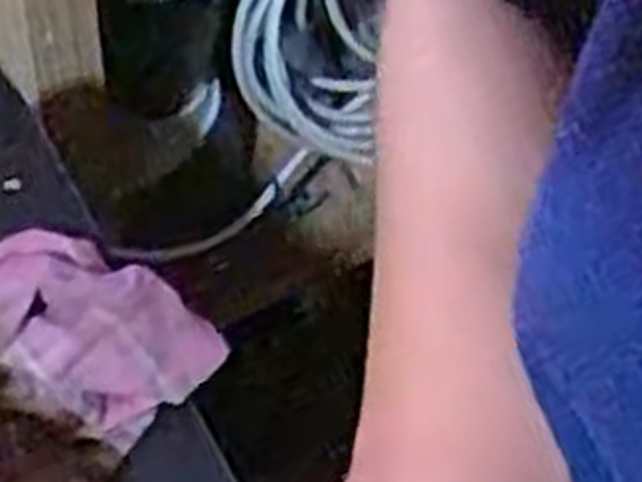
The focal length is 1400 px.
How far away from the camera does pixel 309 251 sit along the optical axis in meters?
1.378

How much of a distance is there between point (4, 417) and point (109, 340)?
0.059 meters

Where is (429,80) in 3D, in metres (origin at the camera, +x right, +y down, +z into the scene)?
(0.032, -0.047, 0.420)

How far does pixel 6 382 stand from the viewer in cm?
60.4

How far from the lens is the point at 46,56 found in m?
0.888

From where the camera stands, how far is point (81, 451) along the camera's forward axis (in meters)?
0.628

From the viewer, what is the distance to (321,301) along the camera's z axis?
1.300m

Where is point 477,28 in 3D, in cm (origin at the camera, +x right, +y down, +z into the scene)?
(4.6, -6.3, 42.6)

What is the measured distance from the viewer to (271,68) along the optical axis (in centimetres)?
108.4

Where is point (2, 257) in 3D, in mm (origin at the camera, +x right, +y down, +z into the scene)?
(-141, 7, 612)

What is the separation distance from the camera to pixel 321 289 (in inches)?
51.57

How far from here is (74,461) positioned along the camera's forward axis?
627 mm

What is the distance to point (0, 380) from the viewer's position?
0.603m

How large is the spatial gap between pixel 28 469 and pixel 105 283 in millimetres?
91
